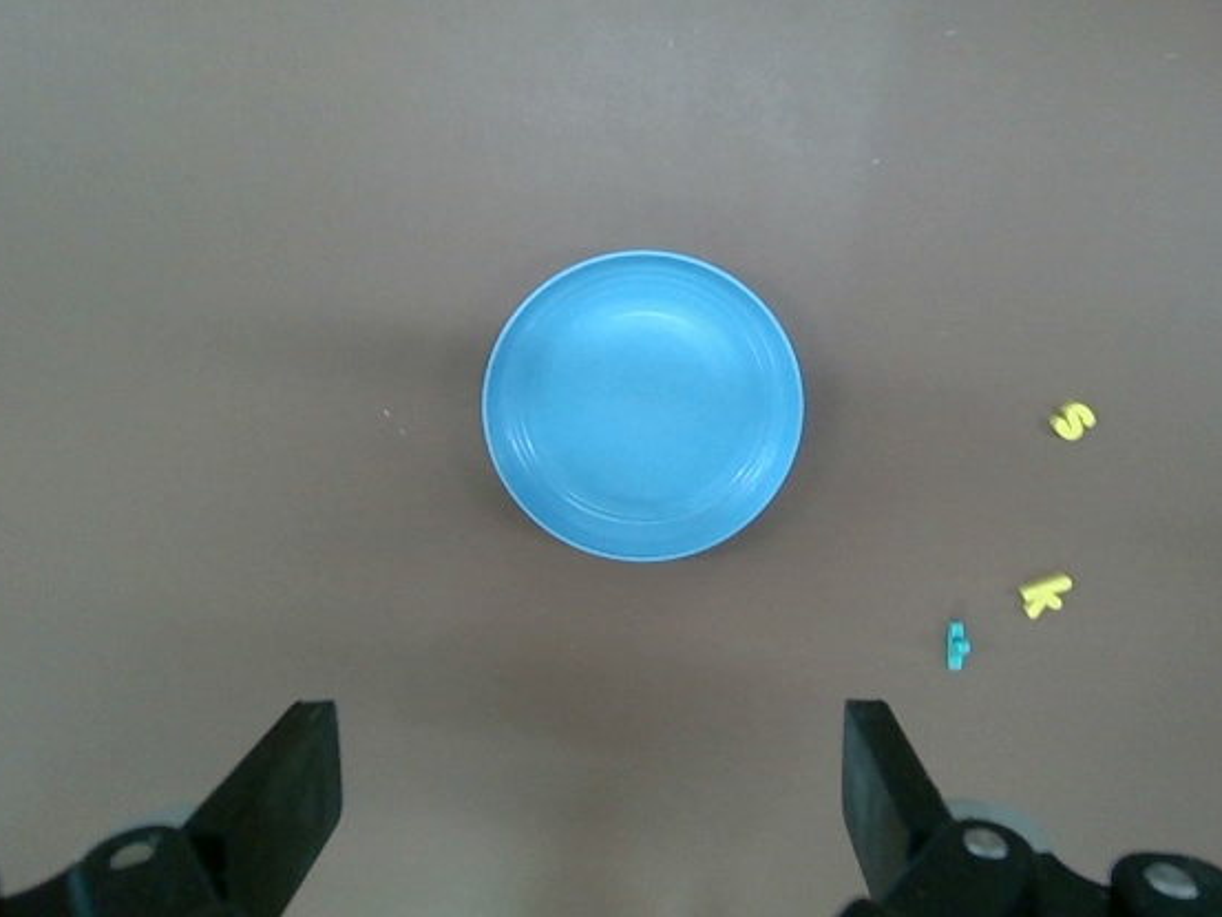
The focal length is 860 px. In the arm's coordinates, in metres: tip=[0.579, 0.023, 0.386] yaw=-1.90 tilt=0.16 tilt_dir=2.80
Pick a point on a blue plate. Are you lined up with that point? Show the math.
Blue plate: pixel (644, 381)
Where the gripper would land: (632, 345)
Error right in the picture: about 0.007 m
Error up in the picture: about -0.023 m
Picture right, in the arm's axes = (cos(yaw), sin(yaw)) = (cos(-1.90), sin(-1.90)) = (-0.323, -0.946)
Picture up, in the arm's axes = (-sin(yaw), cos(yaw)) = (0.946, -0.323)
Move = error right * picture right + error up * picture up = 0.007 * (-0.323, -0.946) + (-0.023) * (0.946, -0.323) = (-0.024, 0.001) m
Target = tip + move = (0.579, 0.023) + (-0.024, 0.001) = (0.555, 0.024) m
Distance to move = sqrt((-0.024)^2 + 0.001^2) = 0.024 m
Lined up (within 0.02 m)? 0.024 >= 0.02, so no
